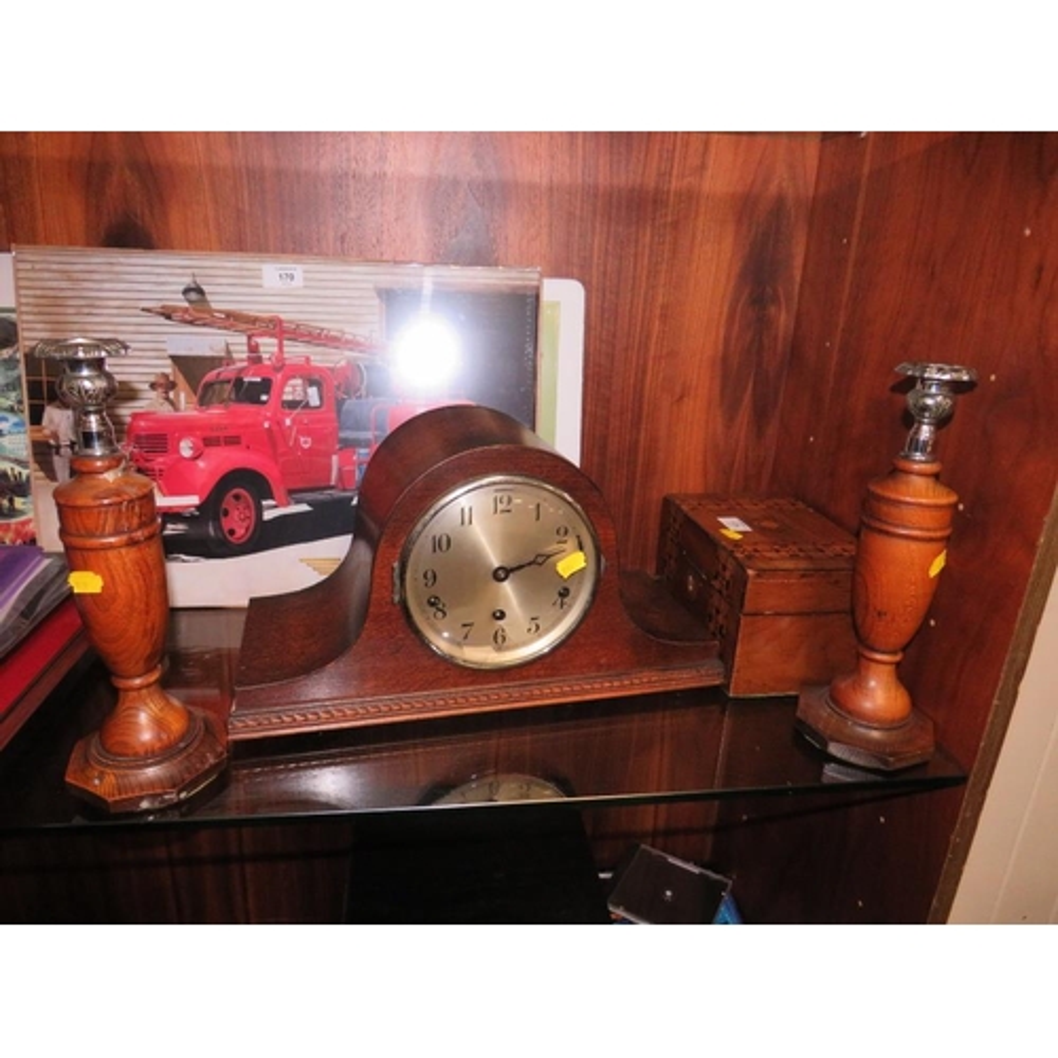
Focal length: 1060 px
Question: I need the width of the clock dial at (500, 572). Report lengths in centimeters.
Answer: To fit around the clock dial at (500, 572), the fingers should spread 16.9 centimeters.

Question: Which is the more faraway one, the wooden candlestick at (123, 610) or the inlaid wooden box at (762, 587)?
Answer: Between the wooden candlestick at (123, 610) and the inlaid wooden box at (762, 587), the greater distance from the camera belongs to the inlaid wooden box.

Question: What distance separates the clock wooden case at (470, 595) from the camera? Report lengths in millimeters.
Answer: From the viewpoint of this photo, the clock wooden case at (470, 595) is 882 millimeters away.

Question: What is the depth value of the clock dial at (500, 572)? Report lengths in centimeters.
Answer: Looking through the camera, the clock dial at (500, 572) is about 87.9 centimeters away.

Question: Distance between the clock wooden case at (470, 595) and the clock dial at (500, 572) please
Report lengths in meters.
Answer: Taking depth into account, the clock wooden case at (470, 595) and the clock dial at (500, 572) are 0.032 meters apart.

